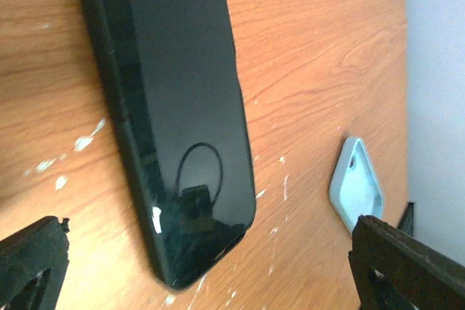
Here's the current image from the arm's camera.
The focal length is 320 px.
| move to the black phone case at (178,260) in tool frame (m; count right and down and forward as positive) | -0.014, 0.051, 0.035 |
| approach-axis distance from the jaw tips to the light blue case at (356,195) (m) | 0.222 |
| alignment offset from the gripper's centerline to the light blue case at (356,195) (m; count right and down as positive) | 0.171, 0.159 |
